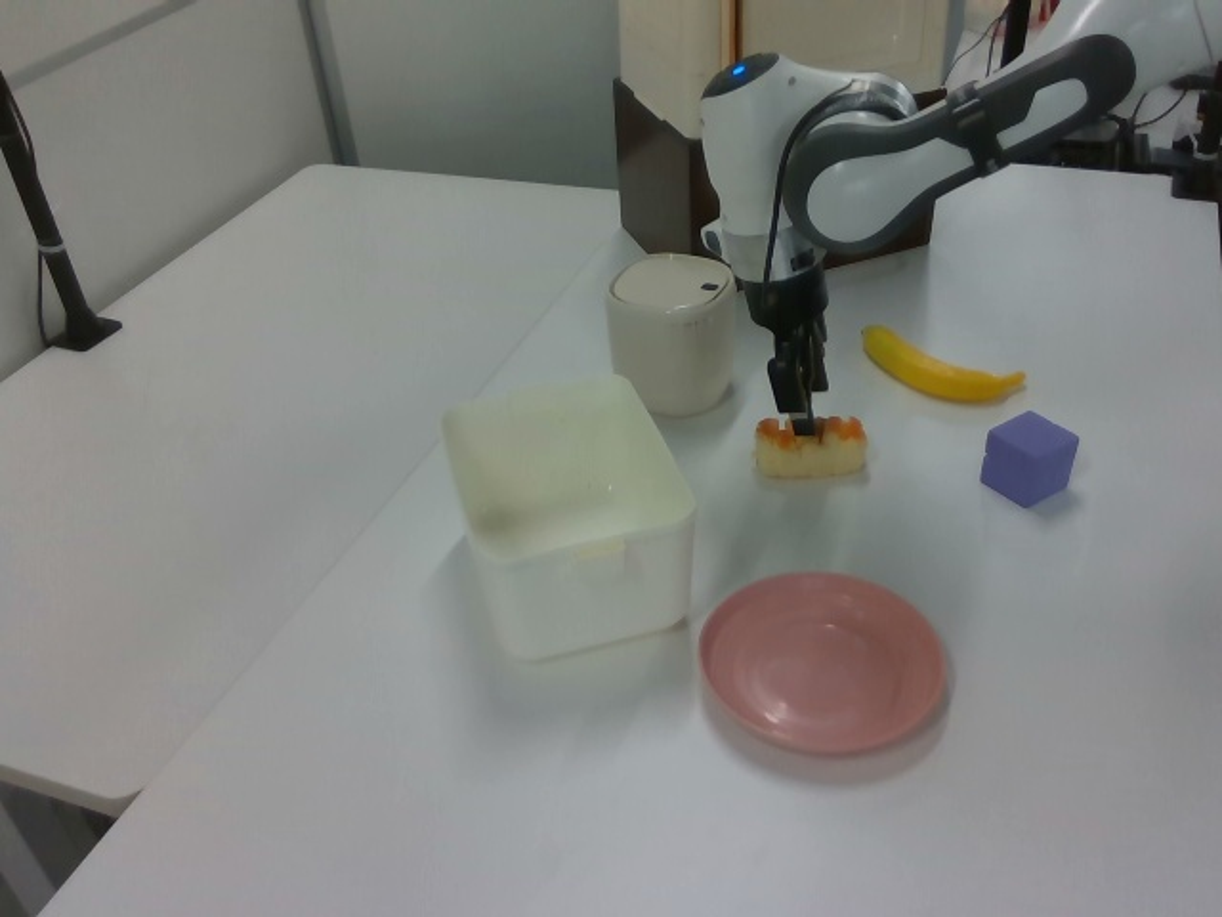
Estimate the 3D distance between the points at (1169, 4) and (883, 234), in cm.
24.6
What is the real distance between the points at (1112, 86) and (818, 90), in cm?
22.7
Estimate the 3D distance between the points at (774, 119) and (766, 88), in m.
0.026
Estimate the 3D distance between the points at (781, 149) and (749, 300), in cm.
15.7
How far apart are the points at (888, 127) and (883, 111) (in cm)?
4.6
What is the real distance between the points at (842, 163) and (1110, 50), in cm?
19.5
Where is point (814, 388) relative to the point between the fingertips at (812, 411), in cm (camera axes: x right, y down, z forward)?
0.6, -2.4, 2.5
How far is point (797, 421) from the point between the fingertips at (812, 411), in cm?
5.3
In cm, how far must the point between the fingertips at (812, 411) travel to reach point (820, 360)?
5.3
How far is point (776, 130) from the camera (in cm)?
95.9
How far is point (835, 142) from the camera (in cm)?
87.4
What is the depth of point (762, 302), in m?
1.062
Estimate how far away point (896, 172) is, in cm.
86.7
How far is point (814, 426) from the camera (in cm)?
112.7
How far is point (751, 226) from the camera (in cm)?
100.8
